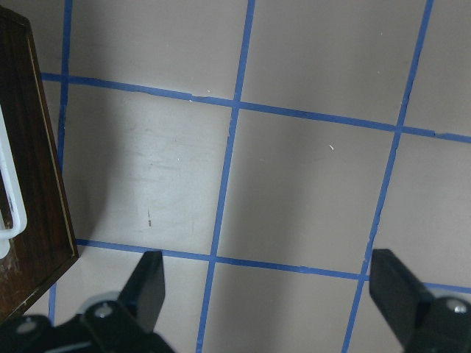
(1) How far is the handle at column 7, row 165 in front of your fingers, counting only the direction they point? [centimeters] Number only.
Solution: 16.8
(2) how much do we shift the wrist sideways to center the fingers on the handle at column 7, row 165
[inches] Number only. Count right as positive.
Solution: -9.4
